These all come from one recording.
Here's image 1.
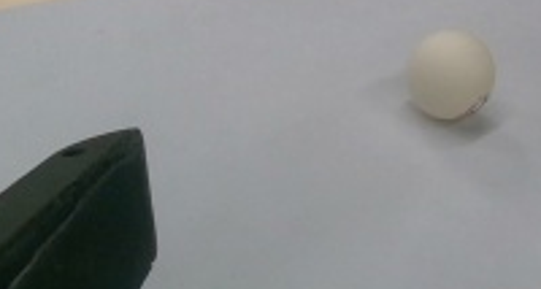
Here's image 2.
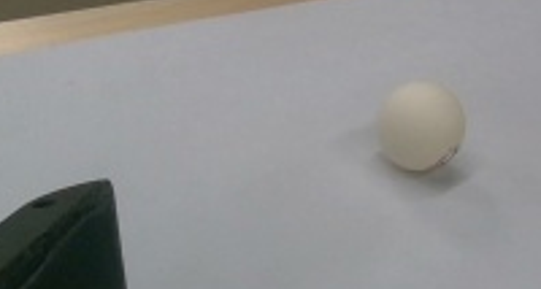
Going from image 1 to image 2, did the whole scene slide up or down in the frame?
down

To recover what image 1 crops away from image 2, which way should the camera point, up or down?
up

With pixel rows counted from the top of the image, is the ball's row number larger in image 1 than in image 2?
no

